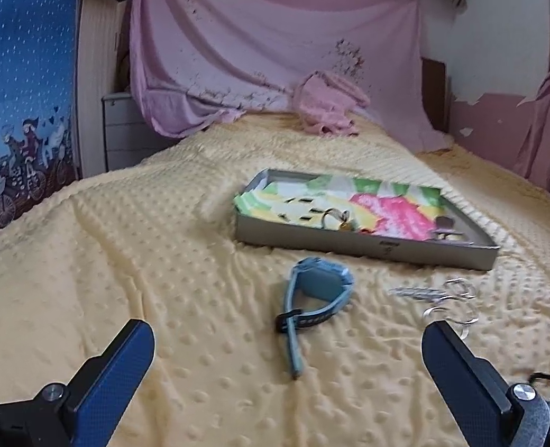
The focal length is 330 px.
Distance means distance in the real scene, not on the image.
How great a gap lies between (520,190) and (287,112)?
105.0 centimetres

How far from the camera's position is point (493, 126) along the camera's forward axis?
4.403 ft

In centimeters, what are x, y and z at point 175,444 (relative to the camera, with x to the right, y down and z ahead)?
(-6.1, 13.1, 15.6)

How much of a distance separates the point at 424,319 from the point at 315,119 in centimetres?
113.2

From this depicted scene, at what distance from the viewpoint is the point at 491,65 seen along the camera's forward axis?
1296 millimetres

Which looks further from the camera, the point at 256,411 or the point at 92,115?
the point at 92,115

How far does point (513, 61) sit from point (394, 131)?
760 millimetres

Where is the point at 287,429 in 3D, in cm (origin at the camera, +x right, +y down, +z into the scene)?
(0.7, 12.9, 17.4)

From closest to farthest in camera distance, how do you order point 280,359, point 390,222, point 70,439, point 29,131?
point 70,439, point 280,359, point 390,222, point 29,131

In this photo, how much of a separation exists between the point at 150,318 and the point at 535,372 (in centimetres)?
34.7

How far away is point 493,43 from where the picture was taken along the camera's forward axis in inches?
48.99

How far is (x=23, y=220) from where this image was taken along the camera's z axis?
32.3 centimetres

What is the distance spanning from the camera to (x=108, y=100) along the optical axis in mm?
1353

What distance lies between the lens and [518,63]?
108.2cm

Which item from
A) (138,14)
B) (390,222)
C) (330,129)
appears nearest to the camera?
(390,222)

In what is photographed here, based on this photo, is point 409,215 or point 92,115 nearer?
point 409,215

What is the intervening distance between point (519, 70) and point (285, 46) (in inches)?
48.35

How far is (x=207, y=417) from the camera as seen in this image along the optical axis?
179 millimetres

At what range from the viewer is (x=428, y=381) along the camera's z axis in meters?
0.21

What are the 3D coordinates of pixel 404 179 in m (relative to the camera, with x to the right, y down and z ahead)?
(0.312, -0.109, 0.741)

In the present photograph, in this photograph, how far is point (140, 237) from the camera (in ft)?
1.16

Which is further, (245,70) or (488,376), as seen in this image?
(245,70)

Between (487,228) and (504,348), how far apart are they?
0.34 metres
